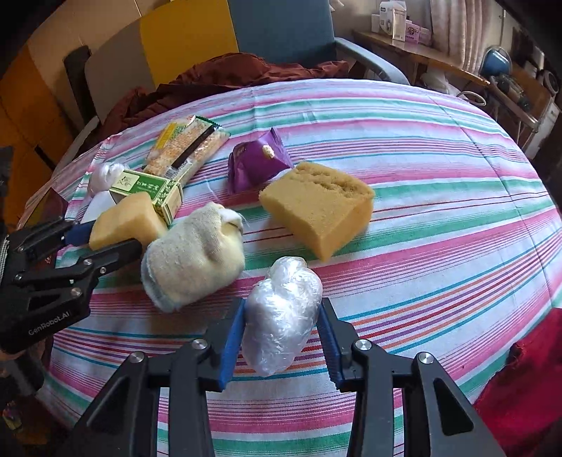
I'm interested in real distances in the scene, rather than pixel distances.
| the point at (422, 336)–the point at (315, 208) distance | 114 mm |
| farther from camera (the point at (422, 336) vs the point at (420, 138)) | The point at (420, 138) |
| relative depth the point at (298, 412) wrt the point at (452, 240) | -38 mm |
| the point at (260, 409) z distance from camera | 108 mm |
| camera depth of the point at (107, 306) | 151 mm |
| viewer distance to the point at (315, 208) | 132 mm |
